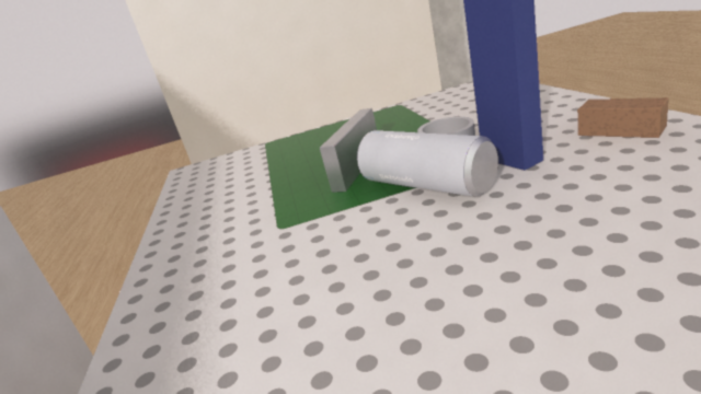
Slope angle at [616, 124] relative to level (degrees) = 90
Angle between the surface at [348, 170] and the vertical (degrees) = 0
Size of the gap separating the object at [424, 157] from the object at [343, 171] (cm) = 1.6
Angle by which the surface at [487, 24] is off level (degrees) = 90
